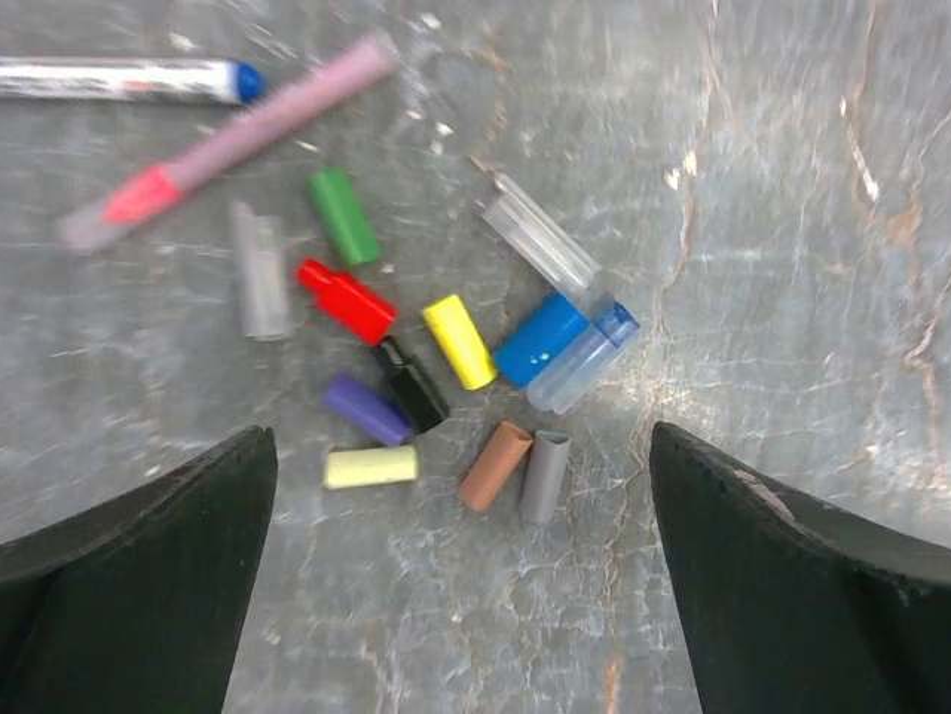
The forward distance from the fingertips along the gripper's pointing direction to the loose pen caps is 56 millimeters.
